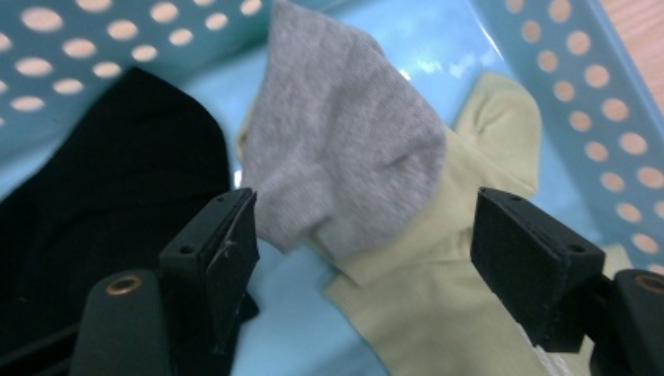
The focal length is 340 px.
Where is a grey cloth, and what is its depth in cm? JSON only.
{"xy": [345, 138], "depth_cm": 13.8}
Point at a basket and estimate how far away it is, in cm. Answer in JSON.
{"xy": [72, 43], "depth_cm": 11.1}
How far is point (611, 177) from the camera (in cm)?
14.8
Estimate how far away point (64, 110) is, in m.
0.136
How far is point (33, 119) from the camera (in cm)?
13.3
